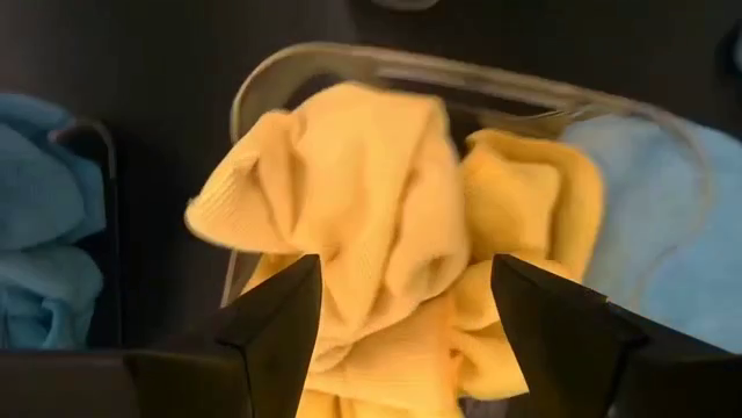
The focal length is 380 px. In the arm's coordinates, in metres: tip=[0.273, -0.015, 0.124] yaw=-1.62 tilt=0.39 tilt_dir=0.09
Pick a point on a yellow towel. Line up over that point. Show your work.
Yellow towel: pixel (339, 185)
Where the gripper would land: (406, 268)
Offset right in the picture ~ -0.025 m
Offset up in the picture ~ 0.031 m
Picture right, in the arm's axes = (cos(yaw), sin(yaw)) = (cos(-1.62), sin(-1.62)) = (-0.049, -0.999)
Picture up, in the arm's axes = (-sin(yaw), cos(yaw)) = (0.999, -0.049)
Move = offset right * picture right + offset up * picture up = -0.025 * (-0.049, -0.999) + 0.031 * (0.999, -0.049) = (0.032, 0.023) m
Goal = tip + move = (0.273, -0.015) + (0.032, 0.023) = (0.305, 0.008) m
Length of the move = sqrt(0.032**2 + 0.023**2) = 0.039 m
Lined up before the move (within 0.02 m)? 0.039 >= 0.02, so no
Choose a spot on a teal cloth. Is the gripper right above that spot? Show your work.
Teal cloth: pixel (689, 294)
Where the gripper would land: (406, 268)
Offset right in the picture ~ 0.163 m
Offset up in the picture ~ -0.023 m
Picture right, in the arm's axes = (cos(yaw), sin(yaw)) = (cos(-1.62), sin(-1.62)) = (-0.049, -0.999)
Picture up, in the arm's axes = (-sin(yaw), cos(yaw)) = (0.999, -0.049)
Move = offset right * picture right + offset up * picture up = 0.163 * (-0.049, -0.999) + (-0.023) * (0.999, -0.049) = (-0.031, -0.162) m
Goal = tip + move = (0.273, -0.015) + (-0.031, -0.162) = (0.242, -0.177) m
Length of the move = sqrt((-0.031)**2 + (-0.162)**2) = 0.165 m
Lined up (within 0.02 m)? 0.165 >= 0.02, so no
